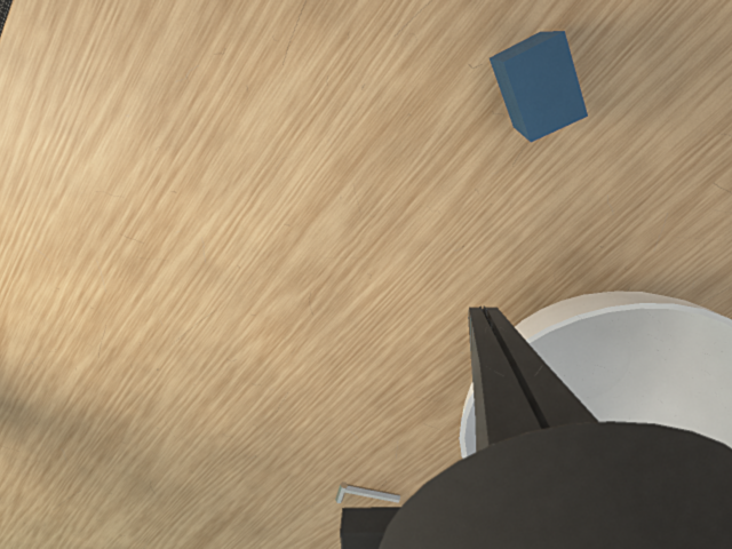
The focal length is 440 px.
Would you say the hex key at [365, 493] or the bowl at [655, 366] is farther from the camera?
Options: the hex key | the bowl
the hex key
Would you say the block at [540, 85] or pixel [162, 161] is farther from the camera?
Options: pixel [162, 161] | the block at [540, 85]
pixel [162, 161]
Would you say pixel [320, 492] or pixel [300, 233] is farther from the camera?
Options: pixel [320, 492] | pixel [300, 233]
pixel [320, 492]
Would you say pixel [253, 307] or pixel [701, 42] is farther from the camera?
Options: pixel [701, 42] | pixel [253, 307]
pixel [253, 307]
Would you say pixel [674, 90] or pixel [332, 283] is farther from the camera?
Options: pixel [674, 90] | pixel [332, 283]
pixel [332, 283]
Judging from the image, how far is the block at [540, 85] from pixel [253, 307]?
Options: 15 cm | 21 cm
21 cm
